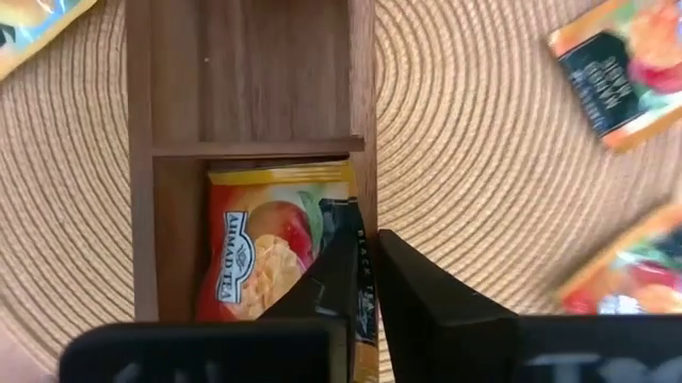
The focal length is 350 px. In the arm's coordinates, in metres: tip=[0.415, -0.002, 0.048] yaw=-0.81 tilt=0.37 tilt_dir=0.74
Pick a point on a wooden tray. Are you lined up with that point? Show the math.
Wooden tray: at (252, 68)
Where the gripper would land: (360, 231)
Error right in the picture: about -0.050 m
Error up in the picture: about 0.074 m
Picture right, in the arm's axes = (cos(yaw), sin(yaw)) = (cos(-0.81), sin(-0.81)) = (0.689, -0.724)
Picture up, in the arm's axes = (-sin(yaw), cos(yaw)) = (0.724, 0.689)
Move = error right * picture right + error up * picture up = -0.050 * (0.689, -0.724) + 0.074 * (0.724, 0.689) = (0.019, 0.087) m
Goal = tip + move = (0.415, -0.002) + (0.019, 0.087) = (0.434, 0.085) m
Distance to move = sqrt(0.019^2 + 0.087^2) = 0.089 m
Lined up (within 0.02 m)? 0.089 >= 0.02, so no
